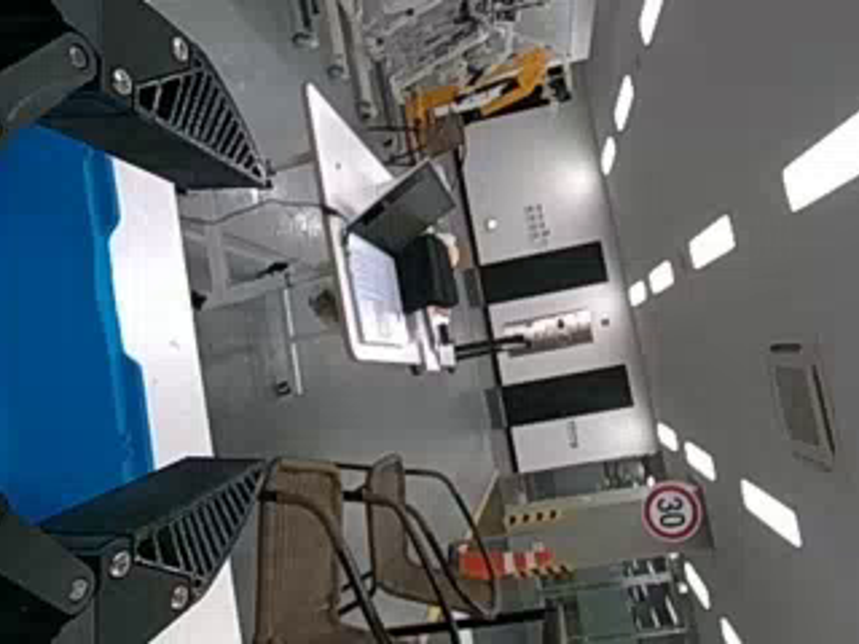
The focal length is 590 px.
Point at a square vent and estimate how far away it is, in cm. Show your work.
Location: (803, 417)
Edge pixels: (792, 341), (812, 460)
Apparent span = √((812 − 792)² + (460 − 341)²) = 121 px
Actual span ≈ 81.0 cm
Depth = focal length × actual span ÷ apparent span = 590 × 81.0 ÷ 121 = 395.0 cm
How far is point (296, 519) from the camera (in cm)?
137.9
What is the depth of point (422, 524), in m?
1.758
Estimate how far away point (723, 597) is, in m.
7.121
